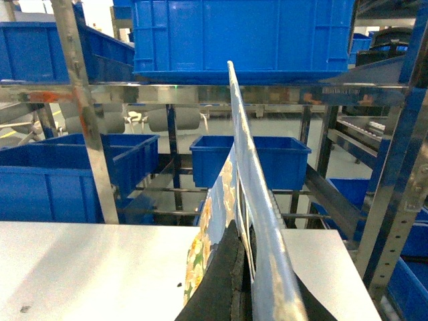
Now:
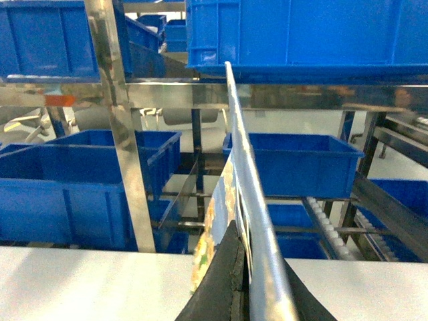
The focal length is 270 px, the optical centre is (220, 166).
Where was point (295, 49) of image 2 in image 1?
[210, 59]
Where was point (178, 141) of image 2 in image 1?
[156, 143]
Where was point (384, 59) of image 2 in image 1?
[271, 66]
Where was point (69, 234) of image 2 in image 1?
[49, 213]
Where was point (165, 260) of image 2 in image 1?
[126, 229]
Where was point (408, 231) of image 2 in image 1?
[341, 213]
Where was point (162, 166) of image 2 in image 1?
[138, 162]
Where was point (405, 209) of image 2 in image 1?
[340, 195]
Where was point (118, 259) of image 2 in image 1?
[87, 229]
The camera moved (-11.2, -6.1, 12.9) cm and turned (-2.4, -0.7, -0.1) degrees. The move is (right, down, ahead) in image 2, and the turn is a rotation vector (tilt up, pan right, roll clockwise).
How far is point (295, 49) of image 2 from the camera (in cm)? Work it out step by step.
Match in image 1: (210, 59)
Lens distortion: small
Corrected for the turn = (210, 59) rotated by (2.4, 0.7, 0.1) degrees = (213, 46)
Parallax in x = 213 - 295 = -82 px
Pixels from centre = 213 - 220 = -7 px
Depth = (focal length × move right - pixels from centre × move ahead) / parallax = (270 × (-11.2) - (-7) × 12.9) / (-82) = (-3024 - (-90.3)) / (-82) = -2933.7 / (-82) = 35.8 cm
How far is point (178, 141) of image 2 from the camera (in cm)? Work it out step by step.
Match in image 1: (156, 143)
Lens distortion: small
Corrected for the turn = (156, 143) rotated by (2.4, 0.7, 0.1) degrees = (159, 132)
Parallax in x = 159 - 178 = -19 px
Pixels from centre = 159 - 220 = -61 px
Depth = (focal length × move right - pixels from centre × move ahead) / parallax = (270 × (-11.2) - (-61) × 12.9) / (-19) = (-3024 - (-786.9)) / (-19) = -2237.1 / (-19) = 117.7 cm
